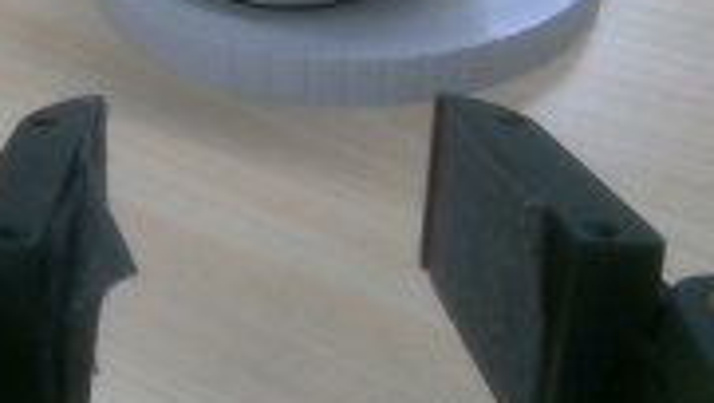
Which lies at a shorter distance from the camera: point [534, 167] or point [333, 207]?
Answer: Point [534, 167] is closer to the camera.
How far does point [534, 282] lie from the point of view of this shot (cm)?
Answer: I'd say 8.3 centimeters.
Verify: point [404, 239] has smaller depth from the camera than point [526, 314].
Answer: Nope
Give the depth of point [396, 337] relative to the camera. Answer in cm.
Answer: About 18.0 centimeters from the camera.
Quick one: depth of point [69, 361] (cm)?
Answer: Its depth is about 7.8 centimeters.
